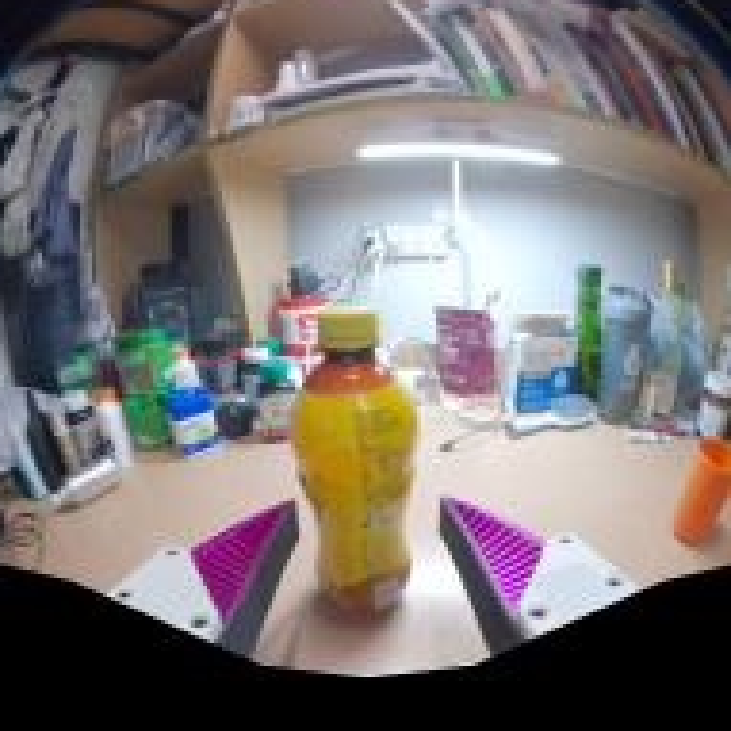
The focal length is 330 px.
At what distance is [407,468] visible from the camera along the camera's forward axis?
0.534 ft

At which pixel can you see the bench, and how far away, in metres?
[591,484], 0.312 metres

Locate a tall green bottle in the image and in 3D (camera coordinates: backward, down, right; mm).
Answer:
(587, 334), at (-489, -56, 387)

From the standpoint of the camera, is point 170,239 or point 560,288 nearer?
point 560,288

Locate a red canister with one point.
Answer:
(296, 327)

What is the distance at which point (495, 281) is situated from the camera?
0.700m

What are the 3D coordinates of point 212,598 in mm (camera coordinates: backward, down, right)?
(-67, 64, -42)

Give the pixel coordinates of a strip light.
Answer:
(457, 155)

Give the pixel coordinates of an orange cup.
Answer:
(713, 487)

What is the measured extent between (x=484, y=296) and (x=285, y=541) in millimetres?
707

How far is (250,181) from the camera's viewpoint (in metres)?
0.521

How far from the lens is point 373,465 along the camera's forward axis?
14.9cm

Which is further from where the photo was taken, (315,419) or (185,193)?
(185,193)

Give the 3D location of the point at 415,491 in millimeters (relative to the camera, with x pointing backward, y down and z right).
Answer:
(-346, 138, 54)

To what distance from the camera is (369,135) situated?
436 mm

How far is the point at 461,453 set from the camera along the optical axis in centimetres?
41.8

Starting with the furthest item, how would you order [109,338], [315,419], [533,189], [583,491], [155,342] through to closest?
1. [533,189]
2. [109,338]
3. [155,342]
4. [583,491]
5. [315,419]

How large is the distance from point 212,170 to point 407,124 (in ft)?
1.008

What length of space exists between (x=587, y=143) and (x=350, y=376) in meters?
0.533

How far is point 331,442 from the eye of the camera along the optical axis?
14.6 centimetres

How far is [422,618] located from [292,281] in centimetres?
56.8

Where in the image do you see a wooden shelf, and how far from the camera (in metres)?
(438,93), 0.284 metres

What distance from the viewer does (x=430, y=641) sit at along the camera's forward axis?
16.7 cm
